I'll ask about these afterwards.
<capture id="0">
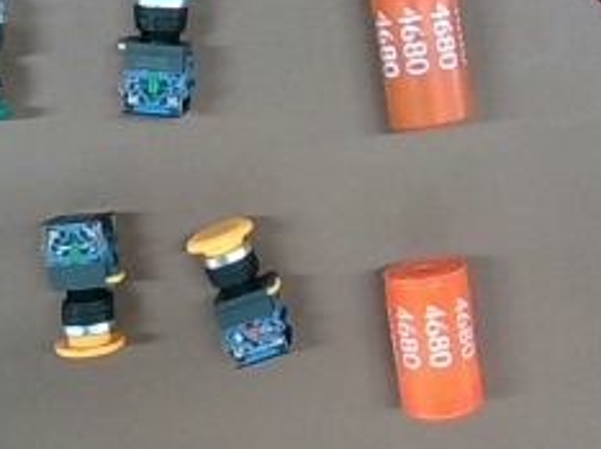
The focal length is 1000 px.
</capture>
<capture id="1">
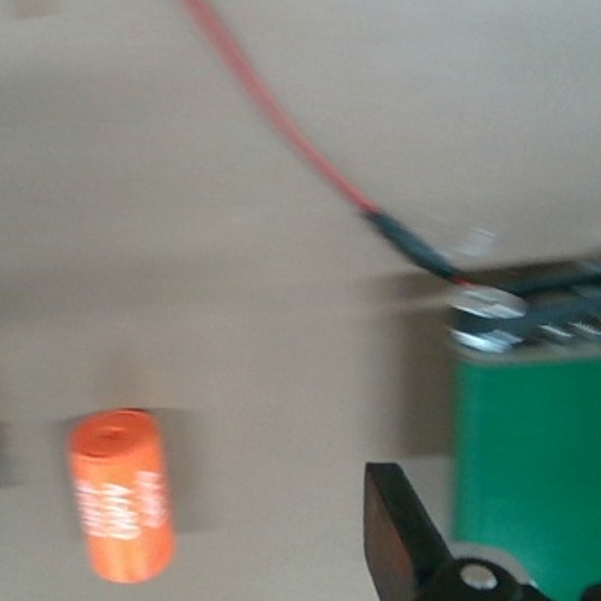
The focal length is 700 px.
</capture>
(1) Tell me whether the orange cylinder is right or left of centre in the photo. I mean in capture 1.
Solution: left
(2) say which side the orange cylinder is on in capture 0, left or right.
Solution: right
